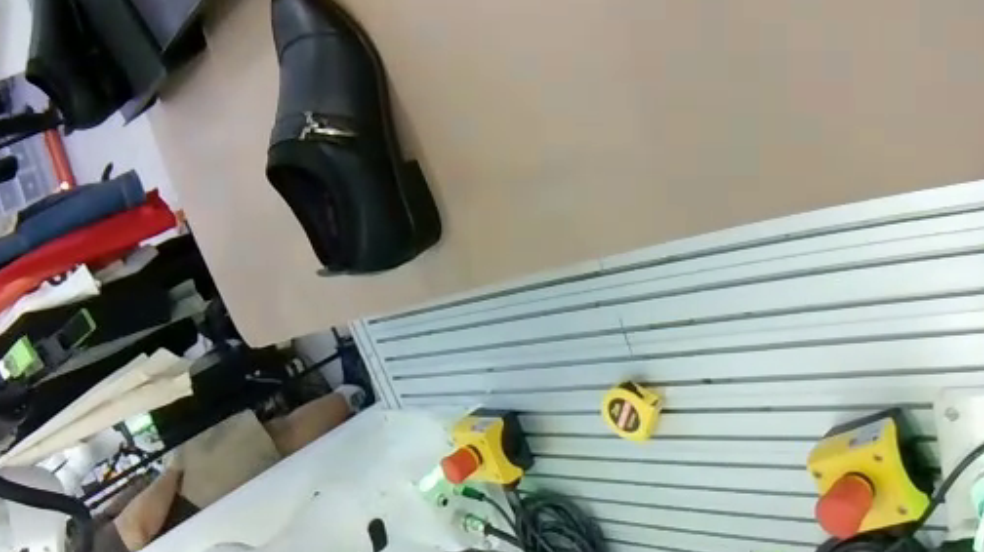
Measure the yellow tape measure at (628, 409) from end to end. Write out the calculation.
Physical size ≈ 5.7 cm
Endpoints: (606, 398), (655, 423)
Apparent size = √((655 - 606)² + (423 - 398)²) = 55 px
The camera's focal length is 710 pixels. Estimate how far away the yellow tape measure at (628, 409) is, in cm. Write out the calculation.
Distance = focal length · physical size / apparent size = 710 · 5.7 / 55 = 73.6 cm
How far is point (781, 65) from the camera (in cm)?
33.1
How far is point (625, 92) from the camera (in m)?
0.402
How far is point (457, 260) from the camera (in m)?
0.583
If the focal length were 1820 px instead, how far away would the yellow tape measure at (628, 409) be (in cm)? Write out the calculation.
Distance = focal length · physical size / apparent size = 1820 · 5.7 / 55 = 188.6 cm
